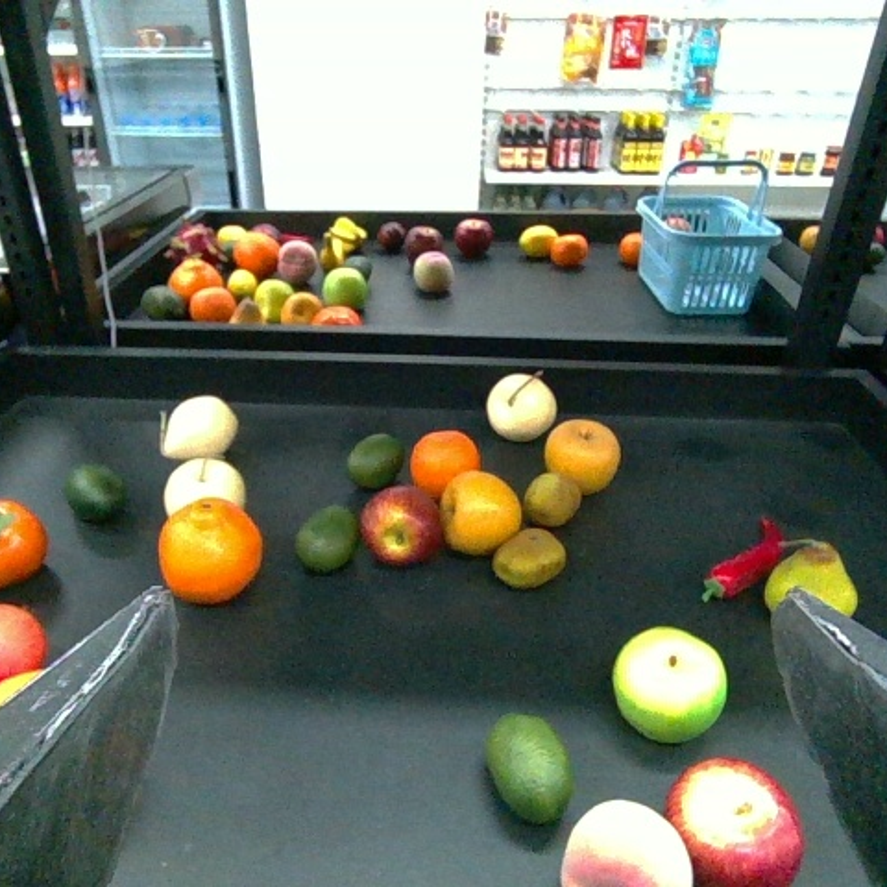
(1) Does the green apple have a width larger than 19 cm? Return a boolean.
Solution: False
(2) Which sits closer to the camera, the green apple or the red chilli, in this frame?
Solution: The green apple.
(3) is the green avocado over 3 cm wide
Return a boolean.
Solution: True
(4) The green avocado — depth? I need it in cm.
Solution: 49.7 cm.
